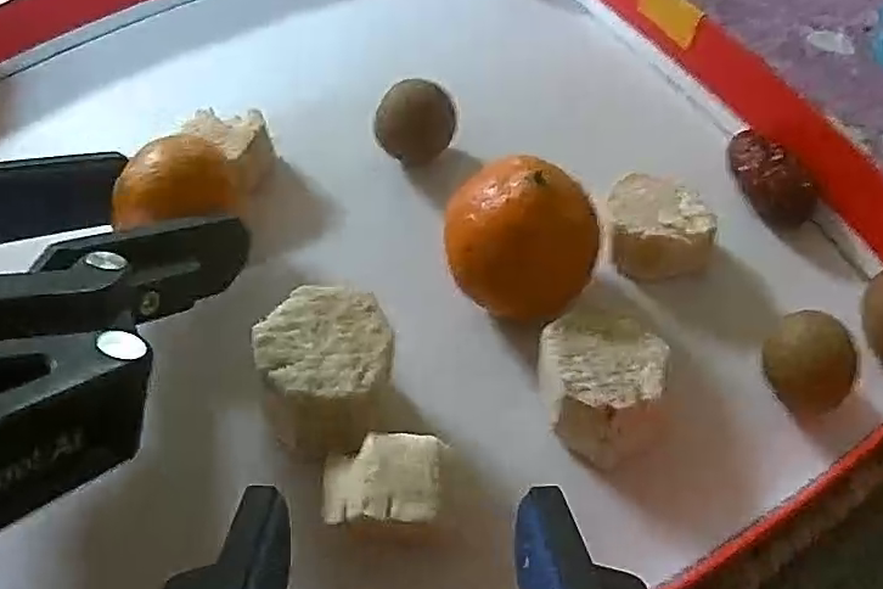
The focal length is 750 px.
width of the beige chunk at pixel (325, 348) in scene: 0.024m
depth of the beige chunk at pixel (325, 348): 0.135m
